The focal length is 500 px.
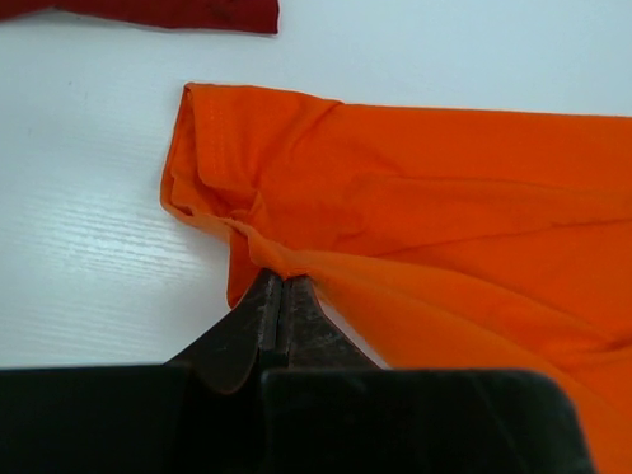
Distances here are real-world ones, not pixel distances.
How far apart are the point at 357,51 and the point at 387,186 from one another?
0.11m

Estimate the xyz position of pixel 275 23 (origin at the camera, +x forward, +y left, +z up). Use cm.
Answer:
(34.6, 2.9, 15.1)

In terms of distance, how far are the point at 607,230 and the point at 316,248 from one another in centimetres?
24.3

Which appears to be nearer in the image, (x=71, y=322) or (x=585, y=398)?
(x=71, y=322)

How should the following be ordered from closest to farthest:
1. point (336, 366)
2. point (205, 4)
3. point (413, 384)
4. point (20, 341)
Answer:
point (413, 384) < point (336, 366) < point (20, 341) < point (205, 4)

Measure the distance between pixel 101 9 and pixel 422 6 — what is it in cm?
23.7

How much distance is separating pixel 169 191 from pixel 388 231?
0.15 metres

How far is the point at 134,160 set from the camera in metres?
0.33

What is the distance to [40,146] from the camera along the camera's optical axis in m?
0.31

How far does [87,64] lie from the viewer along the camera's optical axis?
323 millimetres

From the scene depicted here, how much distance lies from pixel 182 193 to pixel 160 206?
0.02 m

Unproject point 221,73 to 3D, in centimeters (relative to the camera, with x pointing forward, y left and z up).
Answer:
(34.4, 6.6, 11.5)

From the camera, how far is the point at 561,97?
0.41 meters

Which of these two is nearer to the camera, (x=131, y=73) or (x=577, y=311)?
(x=131, y=73)

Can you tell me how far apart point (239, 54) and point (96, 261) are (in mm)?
172

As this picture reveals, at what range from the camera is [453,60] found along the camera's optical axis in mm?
387

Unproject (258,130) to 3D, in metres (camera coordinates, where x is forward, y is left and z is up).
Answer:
(0.338, 0.039, 0.073)

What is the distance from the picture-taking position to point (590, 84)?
0.42 m

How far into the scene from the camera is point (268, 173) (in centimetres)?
33.7

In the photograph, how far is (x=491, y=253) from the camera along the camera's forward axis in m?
0.37

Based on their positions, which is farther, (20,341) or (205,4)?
(205,4)

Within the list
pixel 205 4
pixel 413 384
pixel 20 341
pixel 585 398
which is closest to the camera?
pixel 413 384

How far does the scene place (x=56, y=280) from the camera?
30.8cm
